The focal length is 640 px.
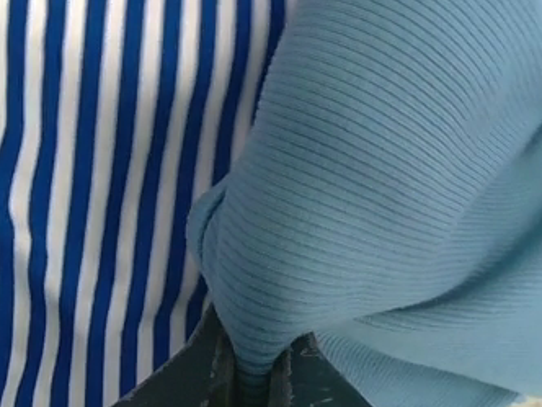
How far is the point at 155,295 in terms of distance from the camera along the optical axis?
19.6 centimetres

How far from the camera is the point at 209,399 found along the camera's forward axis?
86 millimetres

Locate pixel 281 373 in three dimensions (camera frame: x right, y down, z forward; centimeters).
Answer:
(0.2, 2.6, 9.7)

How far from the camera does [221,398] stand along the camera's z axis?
0.088 metres

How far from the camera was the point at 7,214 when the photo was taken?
0.629ft

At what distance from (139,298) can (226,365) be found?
0.101 m

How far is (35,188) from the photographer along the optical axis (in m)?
0.193

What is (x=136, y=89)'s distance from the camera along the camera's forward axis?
19.3 centimetres

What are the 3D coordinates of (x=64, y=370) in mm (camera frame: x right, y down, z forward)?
(-63, 51, 195)

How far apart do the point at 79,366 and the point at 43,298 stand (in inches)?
0.93

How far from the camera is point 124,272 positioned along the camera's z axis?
0.197 metres

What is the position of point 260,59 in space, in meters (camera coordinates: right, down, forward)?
(-0.003, -0.044, 0.198)

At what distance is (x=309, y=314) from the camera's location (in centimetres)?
11.9

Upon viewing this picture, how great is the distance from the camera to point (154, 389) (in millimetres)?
89

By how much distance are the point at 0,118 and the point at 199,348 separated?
117mm

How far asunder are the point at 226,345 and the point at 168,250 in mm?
89
